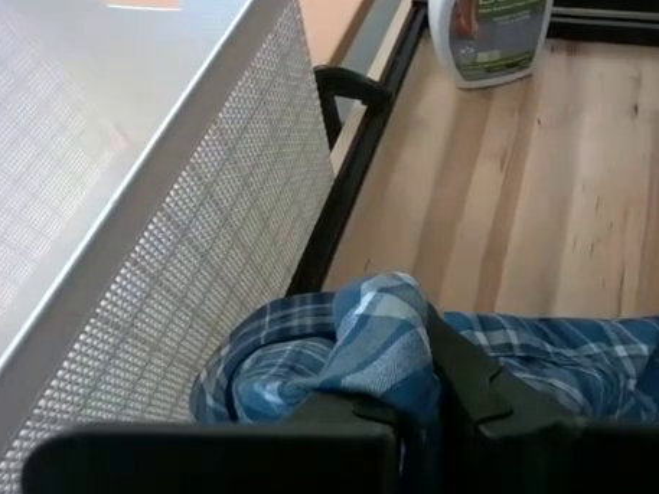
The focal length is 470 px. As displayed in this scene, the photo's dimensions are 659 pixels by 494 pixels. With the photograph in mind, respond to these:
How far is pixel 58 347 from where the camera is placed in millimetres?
187

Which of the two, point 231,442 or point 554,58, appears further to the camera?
point 554,58

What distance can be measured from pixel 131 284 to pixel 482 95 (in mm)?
392

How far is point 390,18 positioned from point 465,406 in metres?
0.602

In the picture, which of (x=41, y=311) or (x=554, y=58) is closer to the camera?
(x=41, y=311)

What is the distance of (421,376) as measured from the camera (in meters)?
0.072

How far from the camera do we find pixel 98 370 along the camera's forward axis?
209mm

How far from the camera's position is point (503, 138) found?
435 millimetres

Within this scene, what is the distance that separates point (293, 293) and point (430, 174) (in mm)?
169

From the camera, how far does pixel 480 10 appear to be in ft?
1.326

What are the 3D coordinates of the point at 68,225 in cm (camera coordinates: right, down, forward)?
(-26.2, -2.2, 49.2)

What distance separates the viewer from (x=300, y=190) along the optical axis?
36.8 cm

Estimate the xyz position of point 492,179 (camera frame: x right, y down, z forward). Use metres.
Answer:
(0.149, -0.062, 0.416)

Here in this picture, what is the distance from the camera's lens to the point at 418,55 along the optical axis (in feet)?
1.692

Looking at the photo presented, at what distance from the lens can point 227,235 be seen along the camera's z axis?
0.923 feet

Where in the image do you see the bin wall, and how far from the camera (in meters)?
(120,262), 0.205 meters
